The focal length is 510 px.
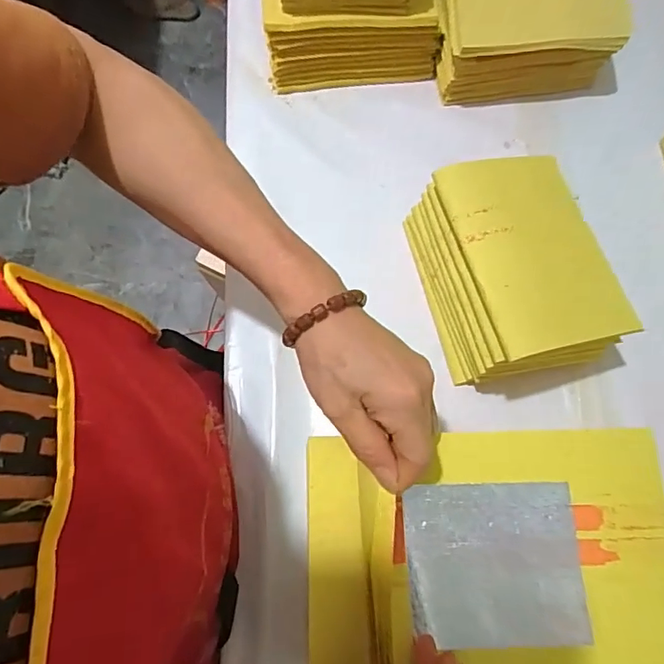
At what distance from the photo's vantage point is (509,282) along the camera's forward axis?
0.369 meters

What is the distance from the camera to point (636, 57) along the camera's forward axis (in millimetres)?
595

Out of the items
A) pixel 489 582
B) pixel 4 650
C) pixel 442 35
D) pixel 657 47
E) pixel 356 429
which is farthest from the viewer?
pixel 657 47

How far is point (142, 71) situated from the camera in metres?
0.293

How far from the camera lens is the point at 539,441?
330 mm

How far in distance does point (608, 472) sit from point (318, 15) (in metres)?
0.447

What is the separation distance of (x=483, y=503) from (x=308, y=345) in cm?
15.4

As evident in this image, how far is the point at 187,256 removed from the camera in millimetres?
1452

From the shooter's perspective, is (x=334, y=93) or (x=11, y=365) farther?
(x=334, y=93)

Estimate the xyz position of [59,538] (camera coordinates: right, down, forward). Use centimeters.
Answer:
(-9.2, 7.0, 17.4)

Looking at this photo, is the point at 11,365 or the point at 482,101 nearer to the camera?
the point at 11,365

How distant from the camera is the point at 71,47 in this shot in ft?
0.846

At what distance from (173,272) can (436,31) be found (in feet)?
3.567

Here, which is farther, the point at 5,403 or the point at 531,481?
the point at 531,481

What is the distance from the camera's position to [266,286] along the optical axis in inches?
11.26

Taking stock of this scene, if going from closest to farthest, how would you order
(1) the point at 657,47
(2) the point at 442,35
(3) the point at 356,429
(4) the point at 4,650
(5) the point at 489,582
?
(4) the point at 4,650
(3) the point at 356,429
(5) the point at 489,582
(2) the point at 442,35
(1) the point at 657,47

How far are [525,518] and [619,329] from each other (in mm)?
151

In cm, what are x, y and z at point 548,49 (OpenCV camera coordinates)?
(20.0, -26.1, 47.4)

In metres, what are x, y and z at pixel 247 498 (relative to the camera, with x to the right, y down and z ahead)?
(-0.070, 0.138, 0.425)

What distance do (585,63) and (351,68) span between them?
232 millimetres

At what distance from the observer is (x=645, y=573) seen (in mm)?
309

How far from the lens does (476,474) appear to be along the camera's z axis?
0.327 metres

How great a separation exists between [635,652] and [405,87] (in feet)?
1.693
